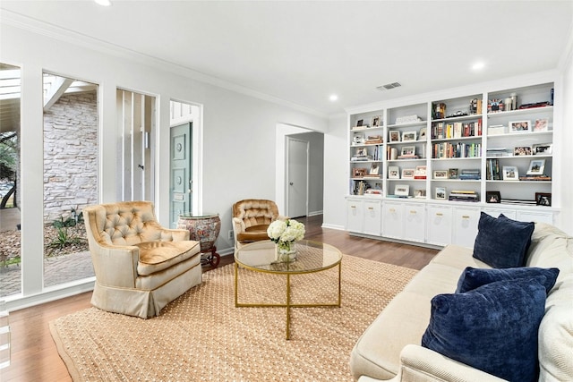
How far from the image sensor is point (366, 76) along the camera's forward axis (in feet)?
12.2

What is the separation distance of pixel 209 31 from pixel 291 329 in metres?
2.65

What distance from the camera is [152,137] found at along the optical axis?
3.44 meters

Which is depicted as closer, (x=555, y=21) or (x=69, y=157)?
(x=555, y=21)

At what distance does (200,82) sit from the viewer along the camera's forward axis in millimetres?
3701

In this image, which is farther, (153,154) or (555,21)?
(153,154)

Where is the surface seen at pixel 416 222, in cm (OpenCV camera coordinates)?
(211, 51, 457)

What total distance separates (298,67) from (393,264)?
2.75 meters

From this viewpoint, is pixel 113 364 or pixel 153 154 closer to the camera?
pixel 113 364

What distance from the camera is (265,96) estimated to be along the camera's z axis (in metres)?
4.52

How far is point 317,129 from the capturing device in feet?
18.8

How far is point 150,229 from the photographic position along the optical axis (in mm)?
2891

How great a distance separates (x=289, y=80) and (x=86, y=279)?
132 inches

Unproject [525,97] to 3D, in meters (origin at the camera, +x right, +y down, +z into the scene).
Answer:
(3.31, -1.30, 3.91)

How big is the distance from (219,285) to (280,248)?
910mm

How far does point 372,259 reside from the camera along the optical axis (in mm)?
3832

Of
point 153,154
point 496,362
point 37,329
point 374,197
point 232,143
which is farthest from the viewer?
point 374,197

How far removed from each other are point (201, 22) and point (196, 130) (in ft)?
5.19

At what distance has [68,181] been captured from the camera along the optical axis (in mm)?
2916

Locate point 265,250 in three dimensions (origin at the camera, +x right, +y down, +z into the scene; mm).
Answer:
(-199, 559, 2676)

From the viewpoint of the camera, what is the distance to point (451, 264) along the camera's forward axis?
7.60 ft

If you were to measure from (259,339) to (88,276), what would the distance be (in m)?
2.11

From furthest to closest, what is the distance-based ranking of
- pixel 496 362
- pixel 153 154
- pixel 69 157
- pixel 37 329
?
pixel 153 154 > pixel 69 157 > pixel 37 329 > pixel 496 362
